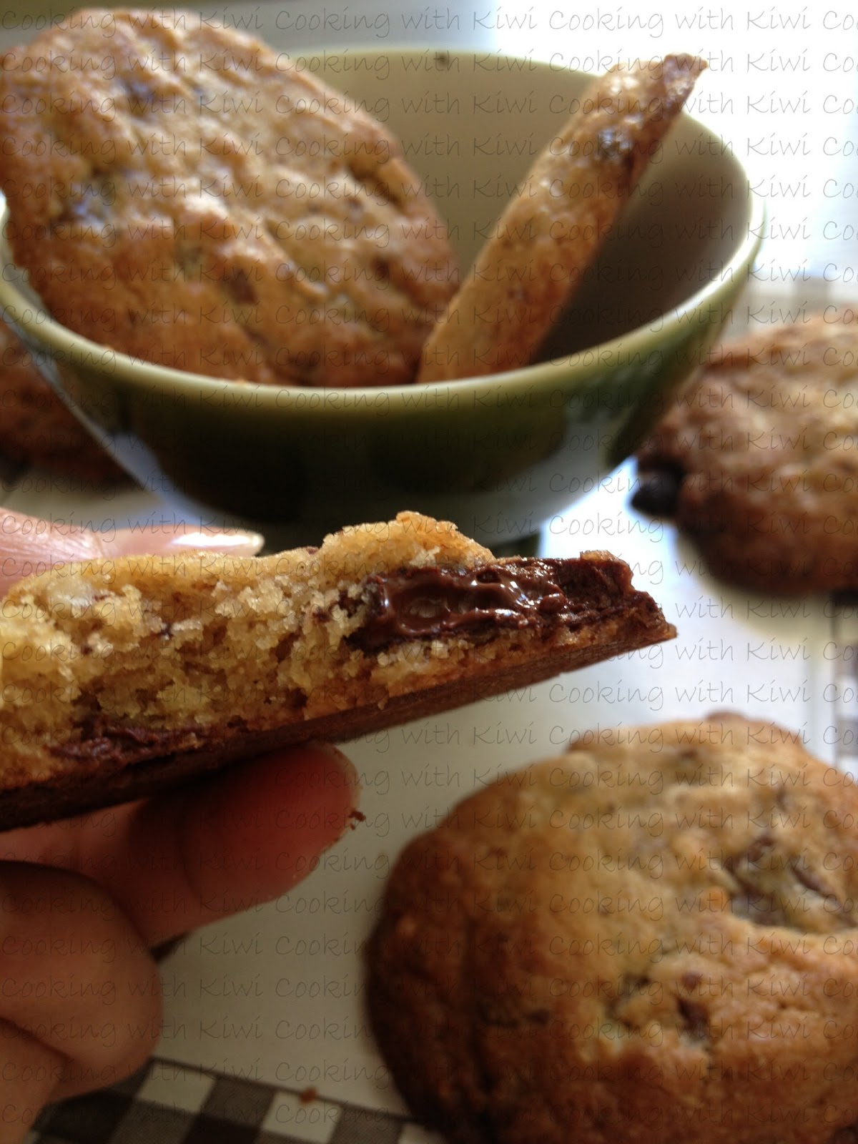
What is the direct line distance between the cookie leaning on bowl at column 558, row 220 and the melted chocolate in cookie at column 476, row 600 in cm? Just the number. 7.2
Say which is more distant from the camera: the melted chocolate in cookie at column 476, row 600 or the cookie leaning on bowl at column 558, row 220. cookie leaning on bowl
